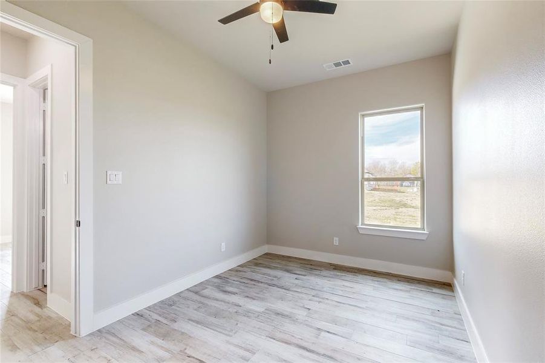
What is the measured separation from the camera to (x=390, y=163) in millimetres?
3680

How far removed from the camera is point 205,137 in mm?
3359

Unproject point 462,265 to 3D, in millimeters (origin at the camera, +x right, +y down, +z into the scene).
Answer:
(1919, 846, 2477)

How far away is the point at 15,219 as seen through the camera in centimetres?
293

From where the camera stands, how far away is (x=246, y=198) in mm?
4195

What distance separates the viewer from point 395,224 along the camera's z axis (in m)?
3.64

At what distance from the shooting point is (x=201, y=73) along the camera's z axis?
329cm

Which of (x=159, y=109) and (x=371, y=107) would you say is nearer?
(x=159, y=109)

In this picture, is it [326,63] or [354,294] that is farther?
[326,63]

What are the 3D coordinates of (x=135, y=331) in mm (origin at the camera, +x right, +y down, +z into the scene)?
(-1204, 1318, 2158)

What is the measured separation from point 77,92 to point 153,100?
71 centimetres

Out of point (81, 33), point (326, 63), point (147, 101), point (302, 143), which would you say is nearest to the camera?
point (81, 33)

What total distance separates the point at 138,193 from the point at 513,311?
2940 millimetres

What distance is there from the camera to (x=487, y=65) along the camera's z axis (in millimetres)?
1602

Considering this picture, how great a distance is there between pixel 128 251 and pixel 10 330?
42.8 inches

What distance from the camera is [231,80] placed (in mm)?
3863

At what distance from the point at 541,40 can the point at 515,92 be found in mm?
310

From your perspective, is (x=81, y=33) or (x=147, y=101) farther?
(x=147, y=101)

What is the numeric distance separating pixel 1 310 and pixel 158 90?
2.75 metres

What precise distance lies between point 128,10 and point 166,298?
120 inches

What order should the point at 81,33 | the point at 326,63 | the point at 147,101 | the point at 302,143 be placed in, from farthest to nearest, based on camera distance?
the point at 302,143, the point at 326,63, the point at 147,101, the point at 81,33

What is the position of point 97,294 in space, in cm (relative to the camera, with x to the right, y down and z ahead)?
(-157, 102, 220)

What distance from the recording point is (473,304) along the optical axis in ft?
6.57
